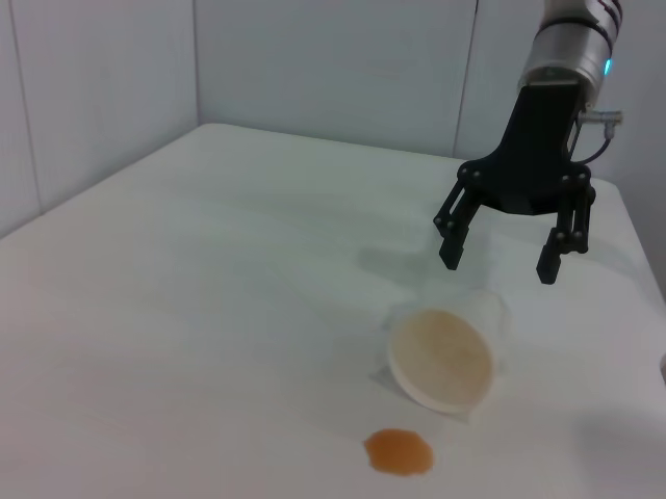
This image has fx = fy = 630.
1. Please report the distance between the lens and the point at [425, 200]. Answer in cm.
73.6 cm
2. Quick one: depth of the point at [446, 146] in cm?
86.5 cm
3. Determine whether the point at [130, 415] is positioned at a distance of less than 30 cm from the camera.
no
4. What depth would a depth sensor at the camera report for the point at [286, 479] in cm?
35.4 cm
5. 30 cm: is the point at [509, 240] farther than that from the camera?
yes
